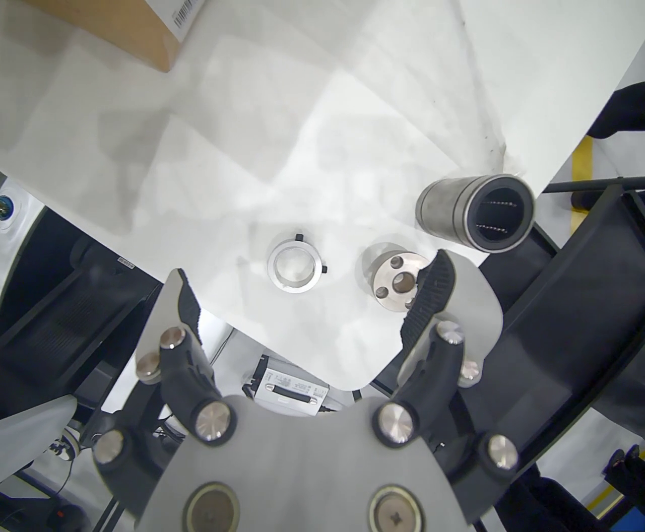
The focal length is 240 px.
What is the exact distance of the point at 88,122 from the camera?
19.1 centimetres

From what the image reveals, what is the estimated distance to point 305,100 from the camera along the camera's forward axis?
0.194 m

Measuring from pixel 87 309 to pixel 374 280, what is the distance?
2.090 feet

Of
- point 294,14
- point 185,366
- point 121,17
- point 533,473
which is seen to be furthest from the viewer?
point 533,473

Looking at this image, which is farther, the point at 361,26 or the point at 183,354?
the point at 361,26

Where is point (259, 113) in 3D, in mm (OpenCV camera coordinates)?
(-46, -119, 196)

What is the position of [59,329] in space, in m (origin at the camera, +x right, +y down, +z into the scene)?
(-0.534, 0.152, 0.467)

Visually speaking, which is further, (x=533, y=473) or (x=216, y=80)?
(x=533, y=473)

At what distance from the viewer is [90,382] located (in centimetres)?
62.1

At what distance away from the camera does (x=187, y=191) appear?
0.687 ft

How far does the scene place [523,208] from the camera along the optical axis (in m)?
0.151

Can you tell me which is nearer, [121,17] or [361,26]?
[121,17]

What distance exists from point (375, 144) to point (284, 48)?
106 mm

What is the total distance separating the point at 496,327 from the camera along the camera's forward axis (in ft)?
0.259

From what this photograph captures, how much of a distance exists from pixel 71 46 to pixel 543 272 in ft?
2.518

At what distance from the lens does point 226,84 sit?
0.190 m

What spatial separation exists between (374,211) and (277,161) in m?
0.096

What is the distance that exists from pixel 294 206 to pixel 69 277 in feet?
2.009

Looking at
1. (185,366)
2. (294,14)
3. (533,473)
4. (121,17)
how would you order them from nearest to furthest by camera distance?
(185,366) < (121,17) < (294,14) < (533,473)

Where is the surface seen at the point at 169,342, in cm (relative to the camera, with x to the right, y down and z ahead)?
(-4.9, 2.9, 8.0)

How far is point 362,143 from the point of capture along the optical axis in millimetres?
203

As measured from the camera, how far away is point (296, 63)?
0.187 metres

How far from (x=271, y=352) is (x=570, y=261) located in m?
0.883
